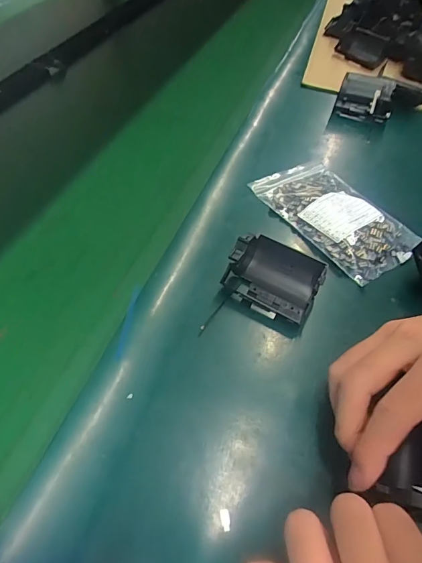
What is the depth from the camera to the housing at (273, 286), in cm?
31.1
